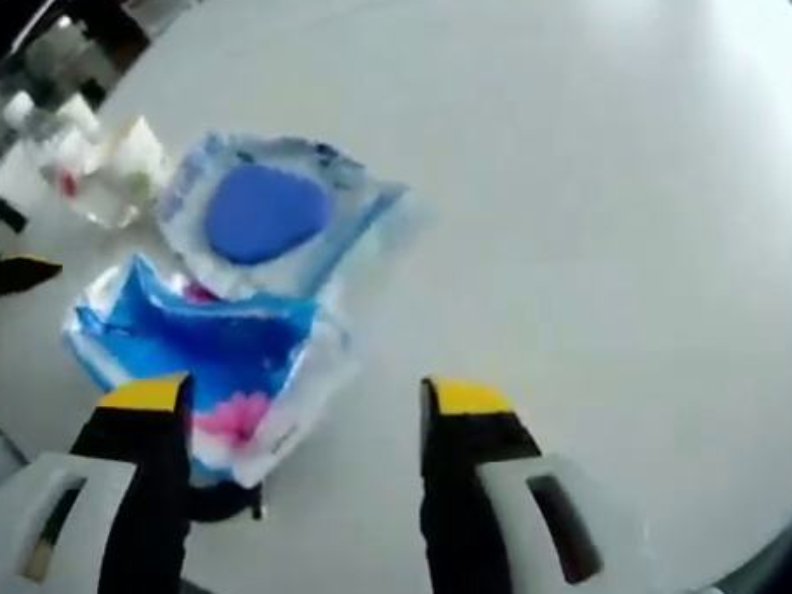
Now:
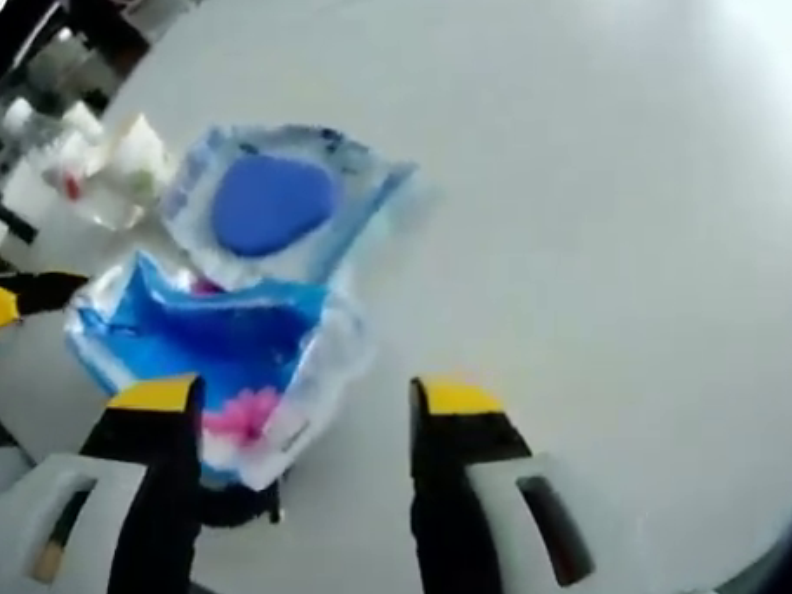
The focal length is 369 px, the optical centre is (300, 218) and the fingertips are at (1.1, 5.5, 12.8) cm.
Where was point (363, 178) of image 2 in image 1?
[356, 194]
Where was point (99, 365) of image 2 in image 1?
[97, 364]
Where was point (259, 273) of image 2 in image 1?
[253, 283]
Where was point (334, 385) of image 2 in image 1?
[321, 394]
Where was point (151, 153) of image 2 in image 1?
[150, 156]
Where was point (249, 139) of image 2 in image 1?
[246, 148]
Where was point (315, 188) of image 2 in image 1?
[308, 201]
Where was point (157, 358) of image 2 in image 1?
[152, 359]
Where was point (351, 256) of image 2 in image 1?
[341, 271]
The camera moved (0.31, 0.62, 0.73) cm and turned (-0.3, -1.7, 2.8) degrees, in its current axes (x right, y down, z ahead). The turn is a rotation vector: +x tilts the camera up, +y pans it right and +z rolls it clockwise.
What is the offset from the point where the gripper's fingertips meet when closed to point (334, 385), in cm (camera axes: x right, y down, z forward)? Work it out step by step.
In image 1: (321, 394)
Lens distortion: small
Corrected for the turn = (321, 394) rotated by (0.3, 1.7, -2.8) degrees = (340, 391)
Shift in x = 340 - 334 = 6 px, too small to triangulate
Depth by eye ≈ 11.6 cm
Right of the camera ≈ 1.1 cm
Down from the camera ≈ 5.7 cm
Offset = (right, down, depth) - fingertips = (1.1, 5.7, 11.6) - (1.1, 5.5, 12.8) = (0.0, 0.2, -1.2) cm
Between the fingers? yes
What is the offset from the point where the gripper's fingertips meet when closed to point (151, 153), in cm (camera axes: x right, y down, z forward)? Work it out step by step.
In image 1: (150, 156)
Lens distortion: small
Corrected for the turn = (150, 156) rotated by (0.3, 1.7, -2.8) degrees = (160, 162)
Shift in x = 160 - 151 = 9 px, too small to triangulate
Depth by eye ≈ 29.6 cm
Right of the camera ≈ -12.8 cm
Down from the camera ≈ -5.6 cm
Offset = (right, down, depth) - fingertips = (-12.8, -5.6, 29.6) - (1.1, 5.5, 12.8) = (-13.9, -11.1, 16.8) cm
Between the fingers? no
